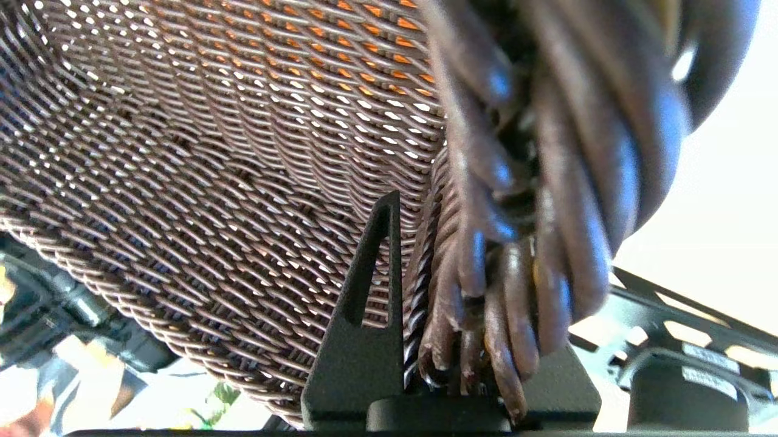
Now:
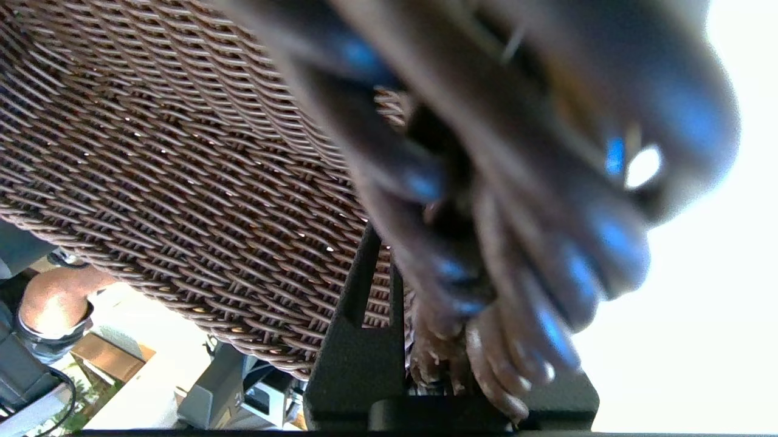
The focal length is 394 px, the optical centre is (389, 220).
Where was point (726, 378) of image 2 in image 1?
out of view
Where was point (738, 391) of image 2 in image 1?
out of view
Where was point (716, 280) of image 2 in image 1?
out of view
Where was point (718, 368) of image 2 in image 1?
out of view
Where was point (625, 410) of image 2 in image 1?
out of view
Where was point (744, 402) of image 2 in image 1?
out of view
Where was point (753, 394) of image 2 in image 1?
out of view
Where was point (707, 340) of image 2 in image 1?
out of view
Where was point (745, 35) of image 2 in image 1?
out of view
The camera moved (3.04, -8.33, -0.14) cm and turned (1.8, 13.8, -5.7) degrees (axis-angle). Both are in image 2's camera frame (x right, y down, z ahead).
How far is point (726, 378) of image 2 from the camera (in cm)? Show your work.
Same point in image 1: out of view, so can't triangulate
Depth ≈ 32.9 cm
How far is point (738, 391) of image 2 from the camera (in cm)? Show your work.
Same point in image 1: out of view, so can't triangulate
Depth ≈ 33.3 cm
